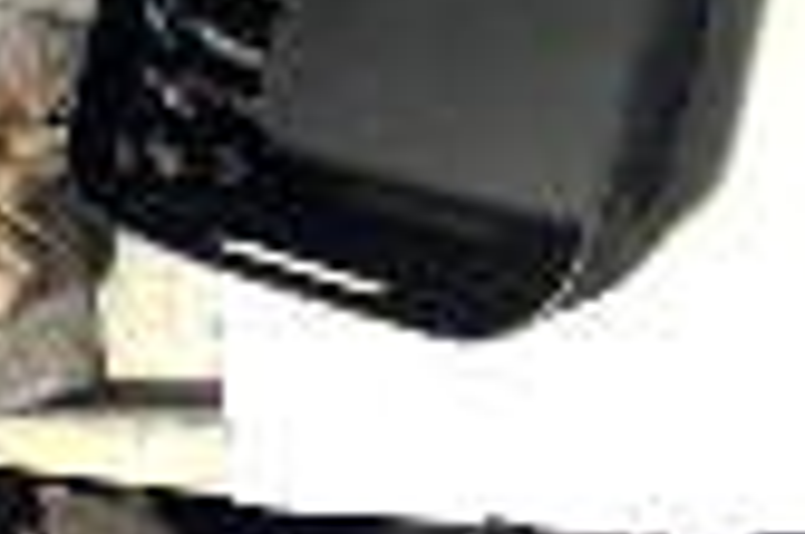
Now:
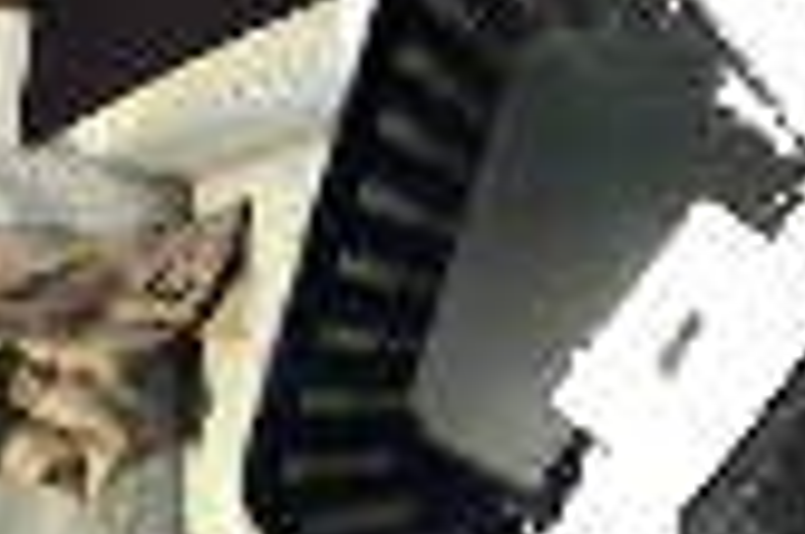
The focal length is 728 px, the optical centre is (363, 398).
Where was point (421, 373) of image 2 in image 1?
[271, 84]
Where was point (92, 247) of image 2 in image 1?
out of view
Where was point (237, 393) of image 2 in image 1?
hidden
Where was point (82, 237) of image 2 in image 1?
out of view
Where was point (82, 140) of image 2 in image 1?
out of view
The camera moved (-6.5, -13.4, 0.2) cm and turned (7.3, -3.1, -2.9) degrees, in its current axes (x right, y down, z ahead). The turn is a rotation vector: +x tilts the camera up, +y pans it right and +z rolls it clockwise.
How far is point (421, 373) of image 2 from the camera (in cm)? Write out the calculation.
Match in image 1: (271, 84)
Lens distortion: too large to triangulate
Estimated depth ~ 48.1 cm
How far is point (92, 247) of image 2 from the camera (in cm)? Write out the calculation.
Match in image 1: out of view, so can't triangulate
Estimated depth ~ 101.6 cm
